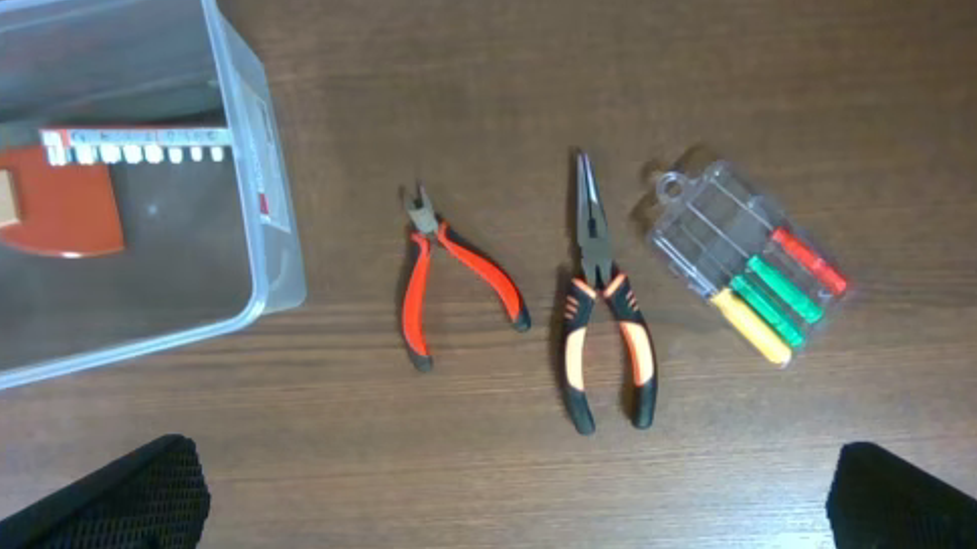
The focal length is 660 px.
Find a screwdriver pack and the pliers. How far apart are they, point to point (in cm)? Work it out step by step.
Screwdriver pack: at (739, 253), depth ≈ 40.2 cm
Pliers: at (430, 231), depth ≈ 40.4 cm
Difference in the image plane ≈ 19.0 cm
Depth difference = 40.4 − 40.2 = 0.2 cm
Distance = √(difference in the image plane² + depth difference²) = √(19.0² + 0.2²) = 19.0 cm
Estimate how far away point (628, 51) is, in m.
0.423
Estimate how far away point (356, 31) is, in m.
0.426
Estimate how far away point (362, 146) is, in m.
0.418
